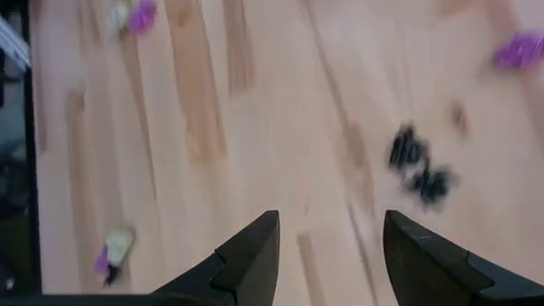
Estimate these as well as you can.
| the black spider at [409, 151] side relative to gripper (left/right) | Right |
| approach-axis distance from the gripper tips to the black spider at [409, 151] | 0.101 metres |
